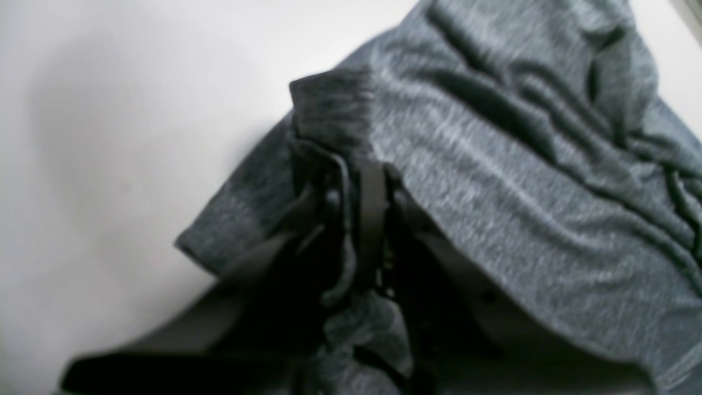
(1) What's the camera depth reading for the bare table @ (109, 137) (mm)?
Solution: 133 millimeters.
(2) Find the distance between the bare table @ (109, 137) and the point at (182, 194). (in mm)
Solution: That's roughly 39 millimeters.
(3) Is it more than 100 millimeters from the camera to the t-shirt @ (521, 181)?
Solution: Yes
